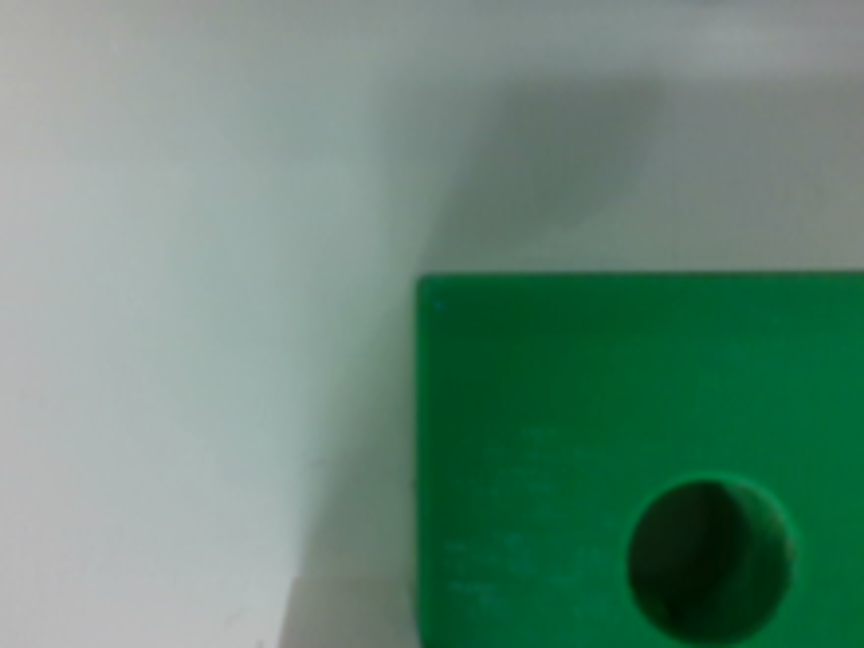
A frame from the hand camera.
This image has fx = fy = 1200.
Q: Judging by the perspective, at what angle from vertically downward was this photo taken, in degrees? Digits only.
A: 4
